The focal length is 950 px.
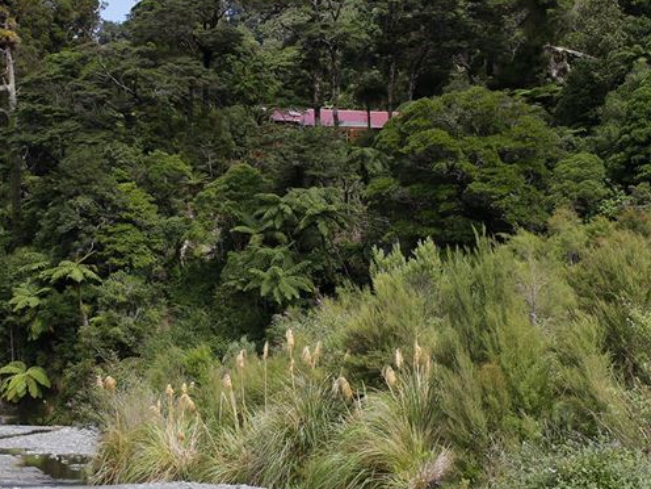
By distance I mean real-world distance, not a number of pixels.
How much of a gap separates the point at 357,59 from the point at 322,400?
2955cm

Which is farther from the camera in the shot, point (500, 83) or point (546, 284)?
point (500, 83)

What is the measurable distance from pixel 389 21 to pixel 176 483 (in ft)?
91.0

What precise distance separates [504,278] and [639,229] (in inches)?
358

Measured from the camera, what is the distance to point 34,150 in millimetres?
38291

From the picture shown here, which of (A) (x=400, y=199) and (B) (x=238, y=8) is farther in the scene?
(B) (x=238, y=8)

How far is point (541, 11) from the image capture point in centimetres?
3843

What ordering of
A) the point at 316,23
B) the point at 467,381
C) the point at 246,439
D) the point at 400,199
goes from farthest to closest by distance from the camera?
1. the point at 316,23
2. the point at 400,199
3. the point at 246,439
4. the point at 467,381

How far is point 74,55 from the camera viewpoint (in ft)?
127

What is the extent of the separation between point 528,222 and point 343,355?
14437 mm

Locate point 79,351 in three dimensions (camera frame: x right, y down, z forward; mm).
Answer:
(-7994, 3472, 30377)

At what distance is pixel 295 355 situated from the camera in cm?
1433

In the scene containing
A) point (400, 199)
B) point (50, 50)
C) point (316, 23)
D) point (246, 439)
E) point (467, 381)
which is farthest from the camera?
point (50, 50)

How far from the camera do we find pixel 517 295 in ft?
38.2

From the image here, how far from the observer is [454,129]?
27868mm

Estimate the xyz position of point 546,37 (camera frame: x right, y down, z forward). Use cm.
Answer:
(879, -824, 3820)

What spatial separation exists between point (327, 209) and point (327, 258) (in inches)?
59.2

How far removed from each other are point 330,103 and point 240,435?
32.0 metres

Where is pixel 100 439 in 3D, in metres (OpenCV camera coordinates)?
(-3.64, 3.15, 15.10)

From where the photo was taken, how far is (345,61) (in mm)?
40737

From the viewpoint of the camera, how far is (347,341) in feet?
43.5

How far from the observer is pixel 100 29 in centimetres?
4819

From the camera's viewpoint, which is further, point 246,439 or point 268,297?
point 268,297
